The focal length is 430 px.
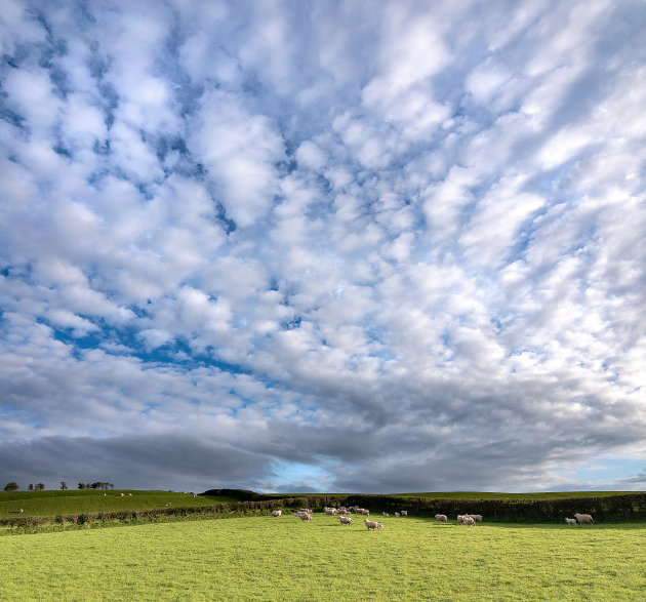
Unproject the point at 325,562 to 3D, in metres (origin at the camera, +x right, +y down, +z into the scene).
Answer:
(0.12, 12.08, 19.72)

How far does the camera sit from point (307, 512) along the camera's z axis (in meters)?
40.7

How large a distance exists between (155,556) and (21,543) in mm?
16806

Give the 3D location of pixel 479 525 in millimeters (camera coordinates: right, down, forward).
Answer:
(12927, 18564, 35281)

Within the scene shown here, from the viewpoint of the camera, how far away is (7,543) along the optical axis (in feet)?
107

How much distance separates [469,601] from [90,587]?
15.1 metres

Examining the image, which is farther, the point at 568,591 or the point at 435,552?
the point at 435,552

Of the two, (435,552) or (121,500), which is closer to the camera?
(435,552)

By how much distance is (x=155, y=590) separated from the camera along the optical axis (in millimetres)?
16750

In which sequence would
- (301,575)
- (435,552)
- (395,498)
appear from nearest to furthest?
(301,575) → (435,552) → (395,498)

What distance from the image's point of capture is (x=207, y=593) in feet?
52.2

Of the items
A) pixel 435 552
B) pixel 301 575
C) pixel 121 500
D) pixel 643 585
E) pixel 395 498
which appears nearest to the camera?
pixel 643 585

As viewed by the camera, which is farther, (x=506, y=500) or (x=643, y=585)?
(x=506, y=500)

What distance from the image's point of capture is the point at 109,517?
46.0 meters

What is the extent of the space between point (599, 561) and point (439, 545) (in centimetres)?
834

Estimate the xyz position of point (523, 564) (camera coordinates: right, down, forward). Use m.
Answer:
(8.38, 11.02, 17.84)

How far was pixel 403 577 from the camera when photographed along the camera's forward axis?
16672mm

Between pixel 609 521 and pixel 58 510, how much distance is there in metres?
69.9

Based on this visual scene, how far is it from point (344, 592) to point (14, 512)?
69.0 m

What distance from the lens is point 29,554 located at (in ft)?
85.4

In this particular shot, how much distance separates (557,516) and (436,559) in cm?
2340

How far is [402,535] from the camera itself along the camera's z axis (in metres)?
28.2

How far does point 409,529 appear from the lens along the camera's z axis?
32219 millimetres
